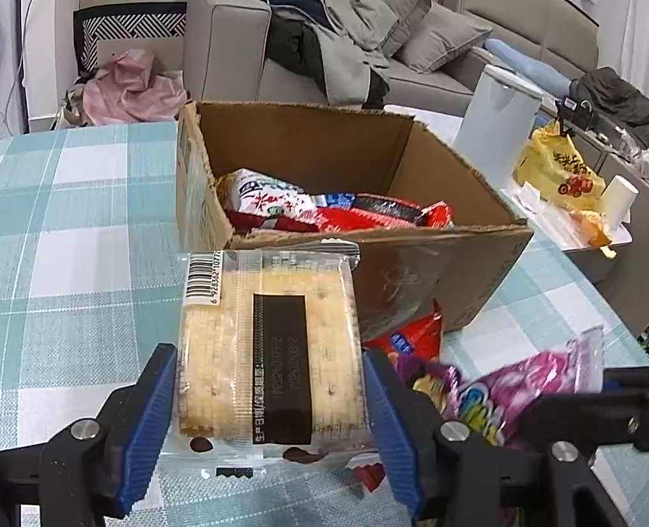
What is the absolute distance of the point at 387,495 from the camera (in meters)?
0.20

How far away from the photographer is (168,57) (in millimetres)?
1891

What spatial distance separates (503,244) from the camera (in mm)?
248

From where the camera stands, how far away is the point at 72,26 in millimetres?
1451

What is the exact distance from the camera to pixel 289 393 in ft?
0.37

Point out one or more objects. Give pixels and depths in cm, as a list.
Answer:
- yellow bag (563, 171): 88.5 cm
- open cardboard box (448, 260): 23.0 cm
- grey sofa (223, 41): 119.7 cm
- teal checked cloth (26, 299): 24.1 cm

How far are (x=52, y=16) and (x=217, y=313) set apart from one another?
5.742ft

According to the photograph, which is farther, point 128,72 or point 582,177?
point 128,72

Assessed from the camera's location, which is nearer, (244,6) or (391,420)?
(391,420)

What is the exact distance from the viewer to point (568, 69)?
2771 millimetres

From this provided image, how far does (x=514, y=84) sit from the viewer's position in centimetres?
72.2

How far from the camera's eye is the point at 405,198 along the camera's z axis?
0.39 m

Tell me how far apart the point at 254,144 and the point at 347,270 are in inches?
8.47

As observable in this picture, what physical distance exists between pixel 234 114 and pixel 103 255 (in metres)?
0.17

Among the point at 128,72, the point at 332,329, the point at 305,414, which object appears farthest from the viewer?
the point at 128,72

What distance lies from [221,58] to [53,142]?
1.03 metres

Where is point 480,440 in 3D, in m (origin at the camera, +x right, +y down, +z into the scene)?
(0.035, 0.038, 0.075)

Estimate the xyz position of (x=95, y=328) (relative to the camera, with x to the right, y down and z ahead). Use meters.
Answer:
(-0.163, 0.048, 0.246)
